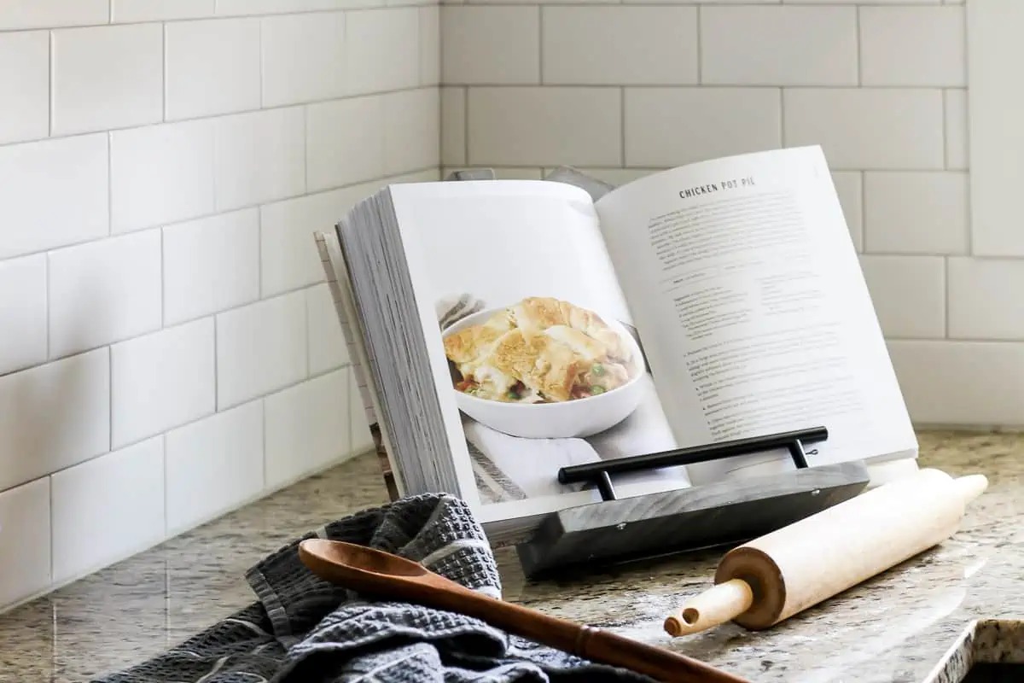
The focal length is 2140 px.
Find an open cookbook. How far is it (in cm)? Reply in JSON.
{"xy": [611, 331], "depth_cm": 163.3}
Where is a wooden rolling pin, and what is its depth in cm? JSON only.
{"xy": [830, 552], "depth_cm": 148.7}
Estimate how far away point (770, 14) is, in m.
2.130
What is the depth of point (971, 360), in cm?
212.0
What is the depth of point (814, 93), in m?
2.131
